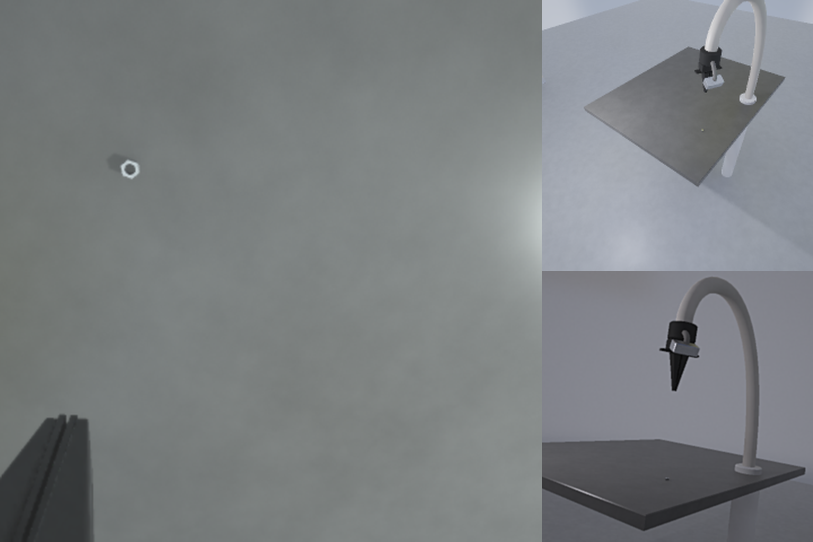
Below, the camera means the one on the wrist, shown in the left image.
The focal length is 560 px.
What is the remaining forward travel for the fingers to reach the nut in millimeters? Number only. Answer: 231
